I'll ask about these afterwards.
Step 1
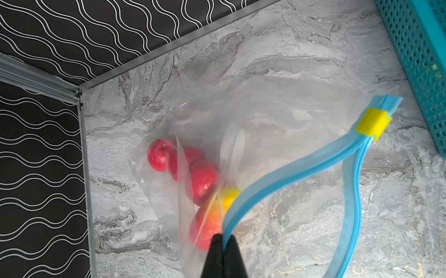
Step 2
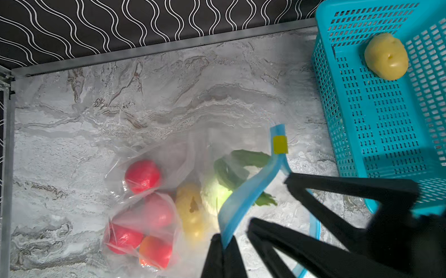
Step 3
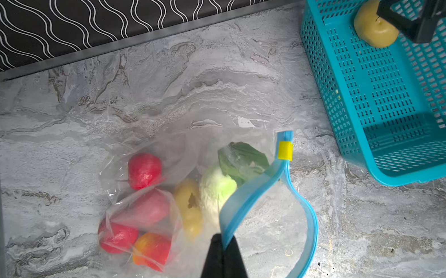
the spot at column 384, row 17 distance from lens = 22.9 cm
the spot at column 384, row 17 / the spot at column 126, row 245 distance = 46.5 cm
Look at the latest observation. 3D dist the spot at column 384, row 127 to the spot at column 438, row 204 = 16.1 cm
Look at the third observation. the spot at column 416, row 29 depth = 18.9 cm
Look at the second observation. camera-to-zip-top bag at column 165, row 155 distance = 38.0 cm
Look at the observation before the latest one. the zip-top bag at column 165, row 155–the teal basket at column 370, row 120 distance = 43.2 cm
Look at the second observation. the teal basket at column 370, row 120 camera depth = 39.2 cm
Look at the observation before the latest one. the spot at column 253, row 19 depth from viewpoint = 44.8 cm
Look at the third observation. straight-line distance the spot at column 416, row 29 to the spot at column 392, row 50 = 28.5 cm
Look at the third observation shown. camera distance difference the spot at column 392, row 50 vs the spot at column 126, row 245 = 10.3 cm
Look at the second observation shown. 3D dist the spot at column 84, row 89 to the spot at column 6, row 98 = 19.0 cm
